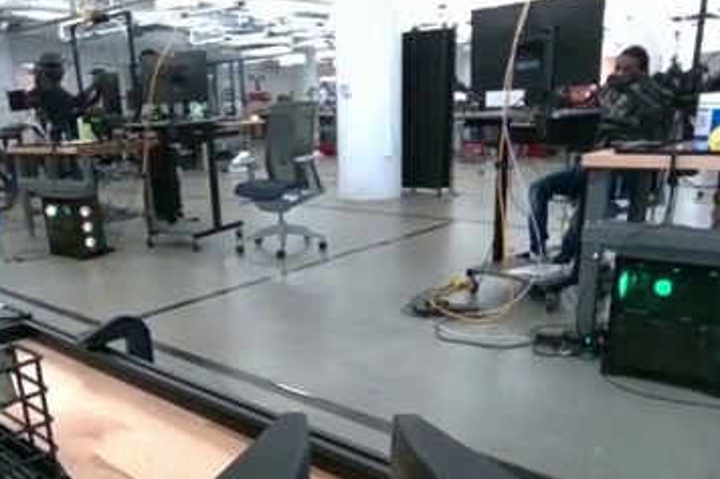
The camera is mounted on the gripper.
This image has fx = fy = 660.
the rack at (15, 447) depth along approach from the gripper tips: 12.7 inches
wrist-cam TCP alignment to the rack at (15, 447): 8.4 inches left, 7.8 inches down
